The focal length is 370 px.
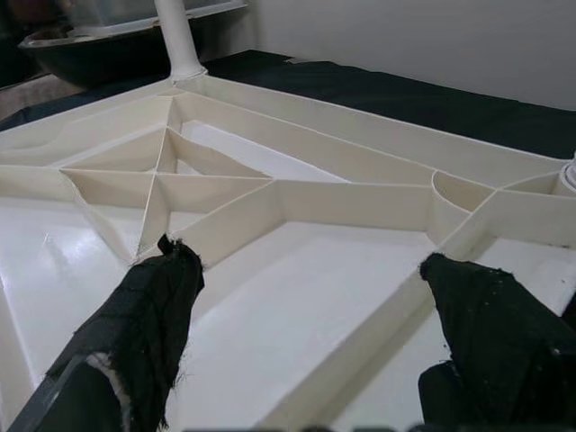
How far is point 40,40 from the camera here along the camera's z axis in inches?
25.99

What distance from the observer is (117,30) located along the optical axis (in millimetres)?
604

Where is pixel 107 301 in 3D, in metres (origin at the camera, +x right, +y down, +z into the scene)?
(-0.035, 0.016, 0.070)

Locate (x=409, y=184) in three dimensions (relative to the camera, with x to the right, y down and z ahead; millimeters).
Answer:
(70, -20, 217)

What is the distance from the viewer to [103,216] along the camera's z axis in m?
0.267

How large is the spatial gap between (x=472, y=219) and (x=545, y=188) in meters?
0.066

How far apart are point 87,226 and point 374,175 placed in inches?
7.89

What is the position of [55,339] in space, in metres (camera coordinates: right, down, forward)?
(-0.116, 0.060, 0.182)

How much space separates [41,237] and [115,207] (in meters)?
0.052

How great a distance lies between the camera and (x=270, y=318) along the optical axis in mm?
178

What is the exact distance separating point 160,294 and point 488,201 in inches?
6.32

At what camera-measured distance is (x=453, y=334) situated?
0.282ft

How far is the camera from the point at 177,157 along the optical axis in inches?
13.37

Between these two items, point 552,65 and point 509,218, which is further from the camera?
point 552,65

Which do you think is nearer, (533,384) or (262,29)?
(533,384)

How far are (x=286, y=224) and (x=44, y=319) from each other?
143 millimetres

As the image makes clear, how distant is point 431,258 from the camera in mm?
101

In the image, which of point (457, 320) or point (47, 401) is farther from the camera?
point (457, 320)

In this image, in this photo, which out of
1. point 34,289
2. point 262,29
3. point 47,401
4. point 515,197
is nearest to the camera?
point 47,401

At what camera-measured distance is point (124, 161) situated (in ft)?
1.091

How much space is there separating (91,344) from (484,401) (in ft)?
0.242

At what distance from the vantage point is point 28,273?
229mm

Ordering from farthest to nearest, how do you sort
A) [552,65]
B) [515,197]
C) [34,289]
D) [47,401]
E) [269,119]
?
[552,65]
[269,119]
[34,289]
[515,197]
[47,401]
